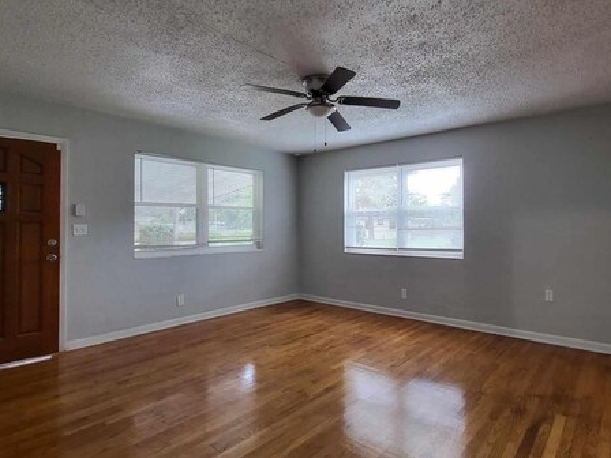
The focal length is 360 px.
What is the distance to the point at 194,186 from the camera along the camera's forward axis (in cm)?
507

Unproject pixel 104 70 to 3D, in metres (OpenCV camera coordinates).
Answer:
(-1.58, -1.27, 3.01)

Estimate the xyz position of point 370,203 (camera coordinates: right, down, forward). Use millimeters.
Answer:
(1014, -397, 5422)

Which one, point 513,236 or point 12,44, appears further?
point 513,236

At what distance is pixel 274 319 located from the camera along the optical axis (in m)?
4.99

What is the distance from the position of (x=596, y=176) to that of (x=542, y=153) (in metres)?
0.58

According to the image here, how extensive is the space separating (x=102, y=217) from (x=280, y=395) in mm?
2874

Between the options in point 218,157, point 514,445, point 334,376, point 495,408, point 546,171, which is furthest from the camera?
point 218,157

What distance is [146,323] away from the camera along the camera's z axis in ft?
15.0

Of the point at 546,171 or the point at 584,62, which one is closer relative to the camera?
the point at 584,62

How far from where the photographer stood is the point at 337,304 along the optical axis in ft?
18.8

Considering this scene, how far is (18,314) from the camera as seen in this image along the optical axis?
12.3 ft

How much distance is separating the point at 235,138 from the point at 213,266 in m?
1.83

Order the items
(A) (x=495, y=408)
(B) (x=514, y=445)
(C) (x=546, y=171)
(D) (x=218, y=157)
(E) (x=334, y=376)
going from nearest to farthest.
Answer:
(B) (x=514, y=445)
(A) (x=495, y=408)
(E) (x=334, y=376)
(C) (x=546, y=171)
(D) (x=218, y=157)

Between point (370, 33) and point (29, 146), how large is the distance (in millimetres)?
3488

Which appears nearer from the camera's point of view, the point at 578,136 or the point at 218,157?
the point at 578,136

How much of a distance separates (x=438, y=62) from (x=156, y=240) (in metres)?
3.85

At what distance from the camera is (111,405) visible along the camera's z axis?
9.09ft

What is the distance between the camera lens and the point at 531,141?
3766mm

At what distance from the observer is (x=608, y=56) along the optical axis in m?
2.34

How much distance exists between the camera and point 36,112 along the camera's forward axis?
382 centimetres

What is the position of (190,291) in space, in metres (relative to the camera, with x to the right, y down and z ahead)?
(-1.49, 0.81, 4.98)

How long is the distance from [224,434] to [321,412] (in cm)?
63
